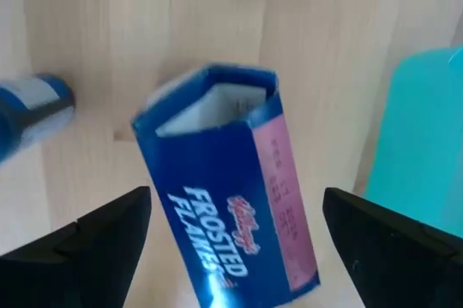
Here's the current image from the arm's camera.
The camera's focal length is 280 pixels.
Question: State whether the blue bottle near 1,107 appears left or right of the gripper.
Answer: Left

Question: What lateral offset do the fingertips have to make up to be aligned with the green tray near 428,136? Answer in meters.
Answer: Right by 0.120 m

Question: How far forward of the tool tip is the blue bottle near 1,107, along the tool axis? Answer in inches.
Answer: 0.4 in

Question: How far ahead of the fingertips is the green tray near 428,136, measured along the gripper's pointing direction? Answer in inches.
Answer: 2.5 in

